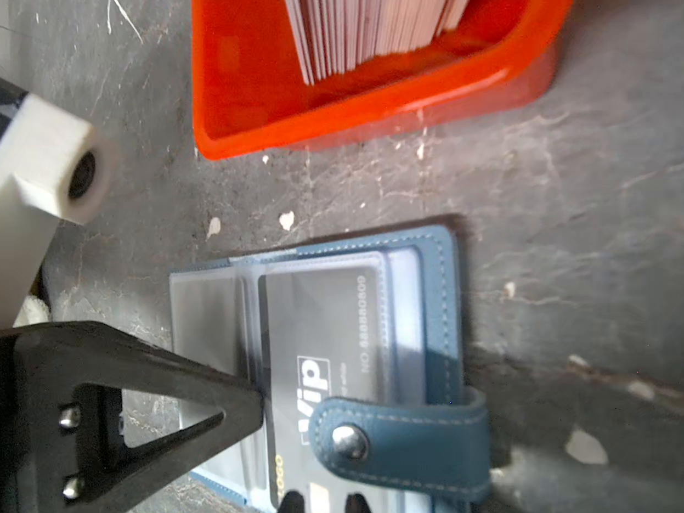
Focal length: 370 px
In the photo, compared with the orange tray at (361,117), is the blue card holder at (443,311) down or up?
down

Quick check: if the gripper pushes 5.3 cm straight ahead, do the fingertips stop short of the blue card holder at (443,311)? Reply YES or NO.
NO

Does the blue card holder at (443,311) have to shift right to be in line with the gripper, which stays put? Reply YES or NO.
NO

